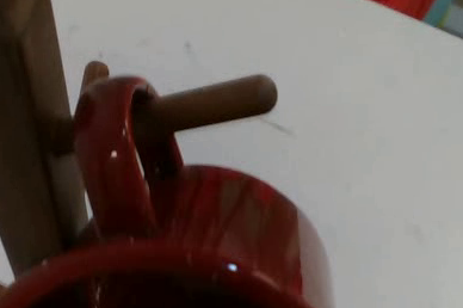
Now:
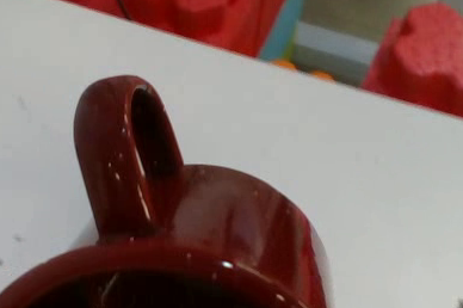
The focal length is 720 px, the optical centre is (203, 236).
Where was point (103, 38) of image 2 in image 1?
out of view
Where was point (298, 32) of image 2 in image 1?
[450, 13]
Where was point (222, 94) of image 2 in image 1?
[400, 62]
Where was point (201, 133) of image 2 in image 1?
[374, 99]
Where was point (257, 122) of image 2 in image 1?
[436, 96]
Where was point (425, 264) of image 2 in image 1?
out of view
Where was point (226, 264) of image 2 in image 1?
moved
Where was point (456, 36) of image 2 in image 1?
out of view
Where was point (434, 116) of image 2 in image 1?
out of view
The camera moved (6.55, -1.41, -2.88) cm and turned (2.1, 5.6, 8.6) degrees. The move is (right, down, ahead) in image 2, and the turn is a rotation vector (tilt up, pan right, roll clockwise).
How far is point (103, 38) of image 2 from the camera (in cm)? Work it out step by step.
Match in image 1: out of view, so can't triangulate
Estimated depth ≈ 68.0 cm
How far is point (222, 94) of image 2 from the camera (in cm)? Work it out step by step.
Match in image 1: (400, 62)
Lens distortion: small
Corrected for the turn = (400, 62) rotated by (-2.1, -5.6, -8.6) degrees = (300, 71)
Parallax in x = 300 - 222 = 78 px
Pixels from centre = 300 - 203 = 97 px
Depth = (focal length * move right - pixels from centre * move ahead) / parallax = (720 * 6.55 - 97 * (-2.88)) / 78 = (4716 - (-279.36)) / 78 = 4995.36 / 78 = 64.0 cm
